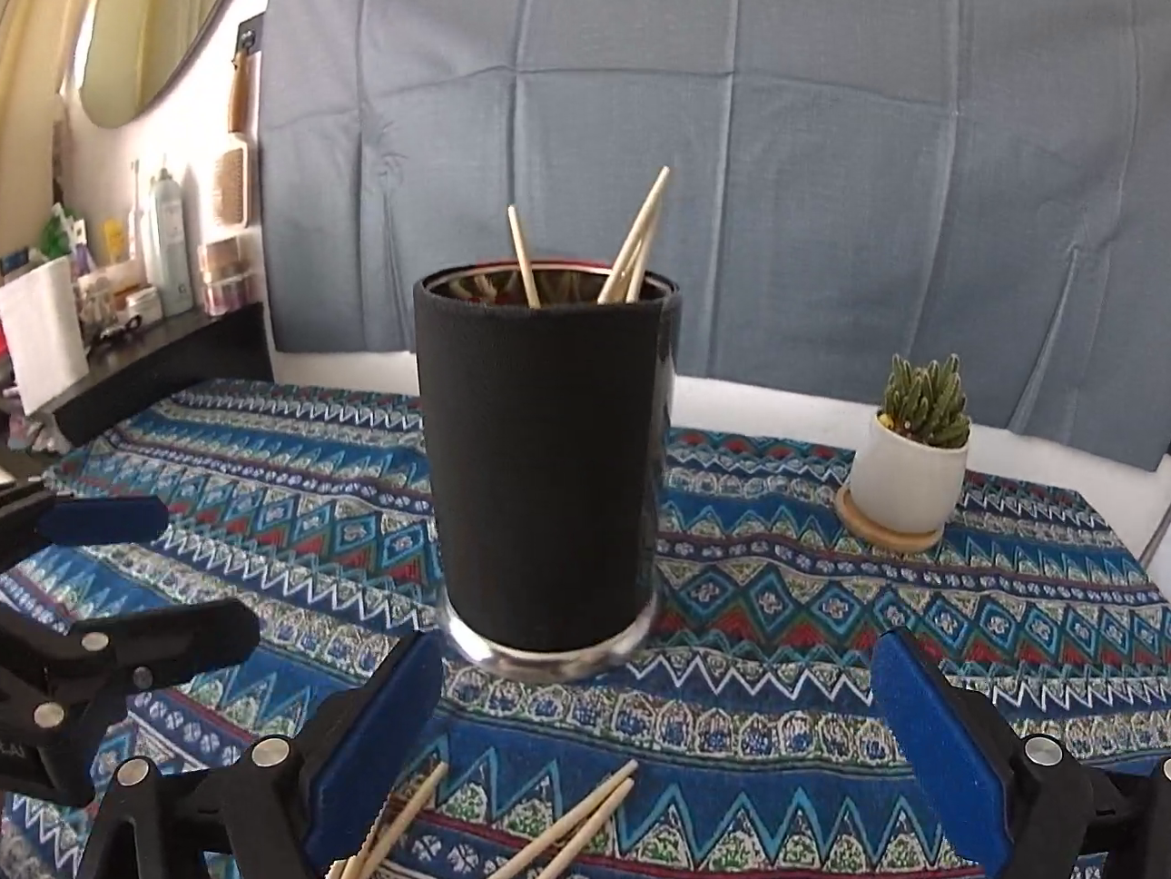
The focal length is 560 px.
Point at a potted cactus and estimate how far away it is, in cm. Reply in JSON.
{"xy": [905, 485], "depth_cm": 32.6}
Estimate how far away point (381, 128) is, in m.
0.465
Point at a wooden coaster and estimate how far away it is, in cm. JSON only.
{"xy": [900, 542], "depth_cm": 33.9}
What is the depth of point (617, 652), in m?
0.250
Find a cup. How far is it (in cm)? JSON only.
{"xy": [547, 407], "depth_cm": 18.1}
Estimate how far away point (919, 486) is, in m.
0.322
